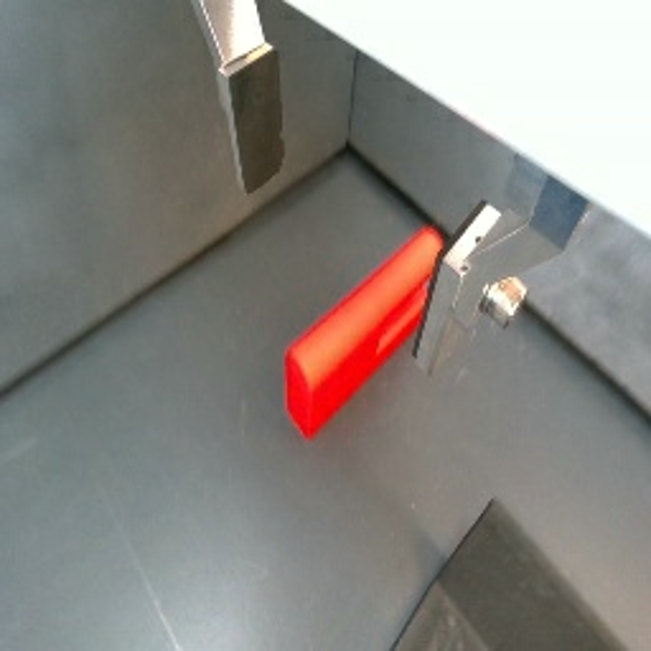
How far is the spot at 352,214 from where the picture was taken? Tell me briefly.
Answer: It's about 30.5 cm away.
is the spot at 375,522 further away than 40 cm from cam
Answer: No.
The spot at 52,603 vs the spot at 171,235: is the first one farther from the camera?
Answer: No.
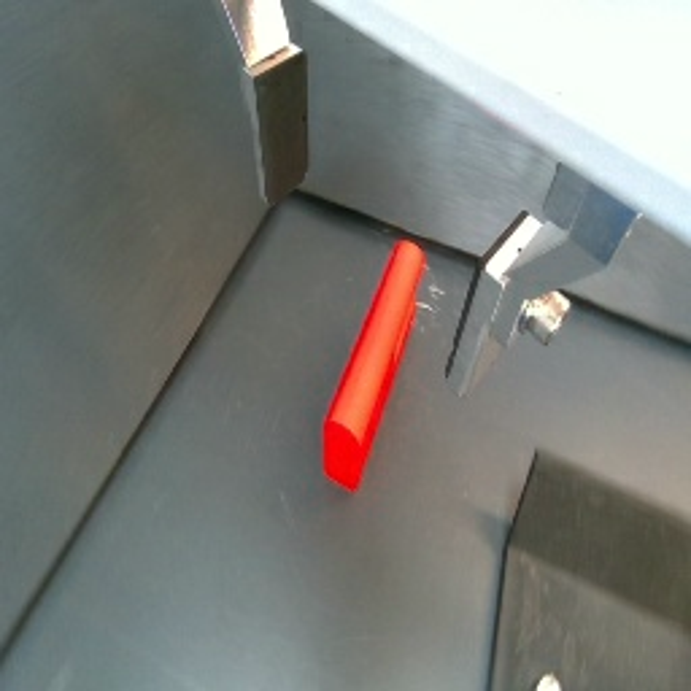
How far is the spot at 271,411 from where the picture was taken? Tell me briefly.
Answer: It's about 25.5 cm away.
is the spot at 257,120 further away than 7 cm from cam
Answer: Yes.
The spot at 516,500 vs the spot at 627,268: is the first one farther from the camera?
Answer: No.
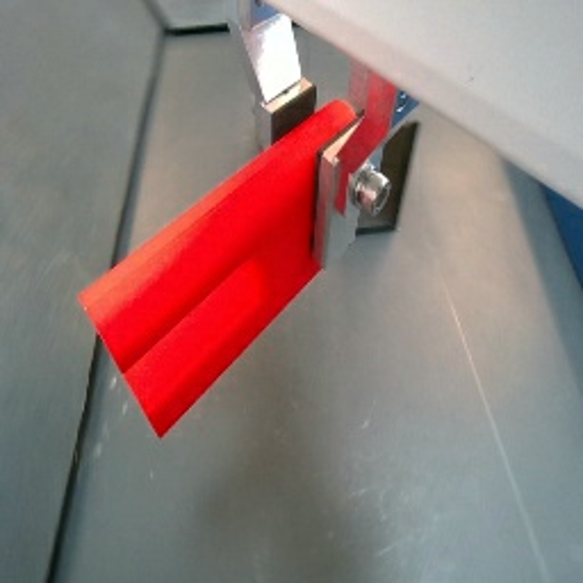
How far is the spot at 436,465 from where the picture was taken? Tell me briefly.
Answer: It's about 20.4 cm away.
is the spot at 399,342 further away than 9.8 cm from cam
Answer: Yes.
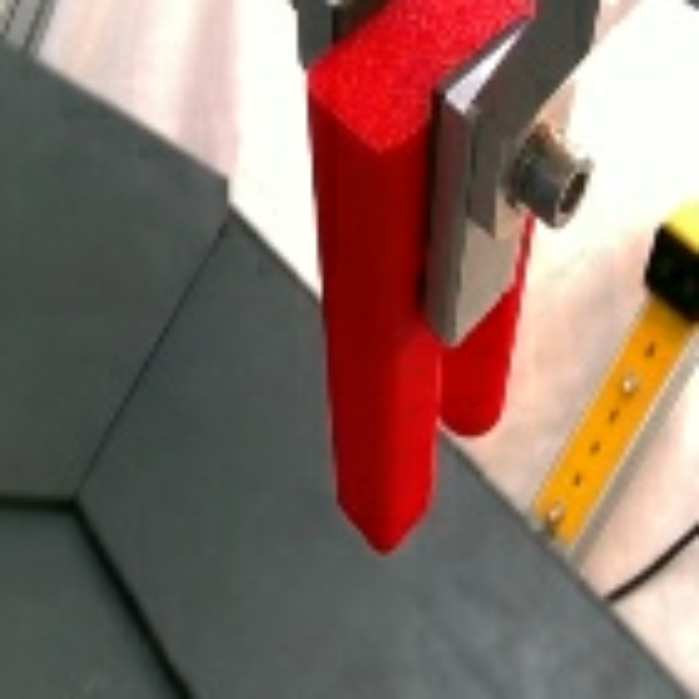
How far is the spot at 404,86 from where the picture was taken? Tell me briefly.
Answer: It's about 11.6 cm away.
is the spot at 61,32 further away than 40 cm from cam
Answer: Yes.
